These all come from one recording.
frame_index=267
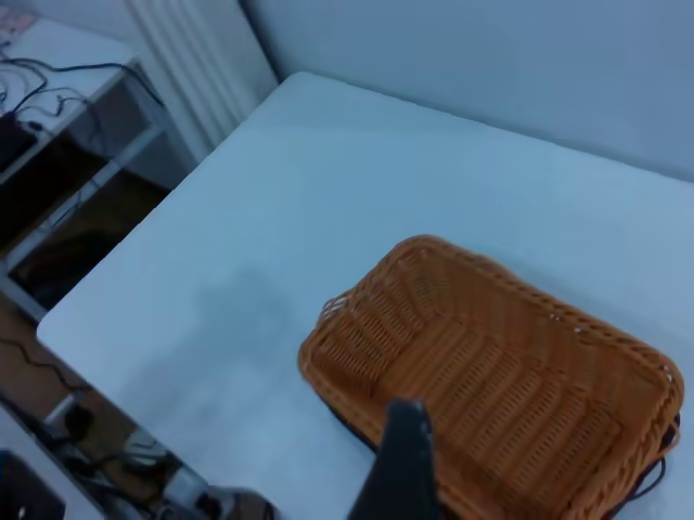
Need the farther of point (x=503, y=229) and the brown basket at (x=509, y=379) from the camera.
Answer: point (x=503, y=229)
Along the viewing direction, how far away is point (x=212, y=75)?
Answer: 114.2 cm
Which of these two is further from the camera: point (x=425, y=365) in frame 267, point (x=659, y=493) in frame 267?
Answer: point (x=425, y=365) in frame 267
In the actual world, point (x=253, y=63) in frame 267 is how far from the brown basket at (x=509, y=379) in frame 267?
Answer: 74.2 cm
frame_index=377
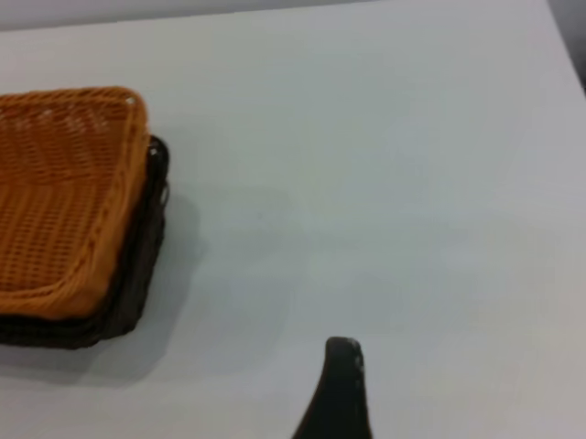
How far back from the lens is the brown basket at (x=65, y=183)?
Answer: 55.0 cm
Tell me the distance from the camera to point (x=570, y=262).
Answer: 50.5 cm
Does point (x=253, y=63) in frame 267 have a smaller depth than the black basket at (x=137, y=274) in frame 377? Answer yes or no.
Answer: no
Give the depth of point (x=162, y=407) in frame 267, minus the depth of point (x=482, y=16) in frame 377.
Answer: 10.8 cm
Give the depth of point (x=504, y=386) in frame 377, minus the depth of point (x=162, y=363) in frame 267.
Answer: -39.0 cm
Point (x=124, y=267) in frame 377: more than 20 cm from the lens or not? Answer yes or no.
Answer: yes
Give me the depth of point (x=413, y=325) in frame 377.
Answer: 48.7 cm
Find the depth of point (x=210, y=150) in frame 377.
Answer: 61.8 cm
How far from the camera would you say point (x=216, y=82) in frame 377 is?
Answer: 67.5 cm
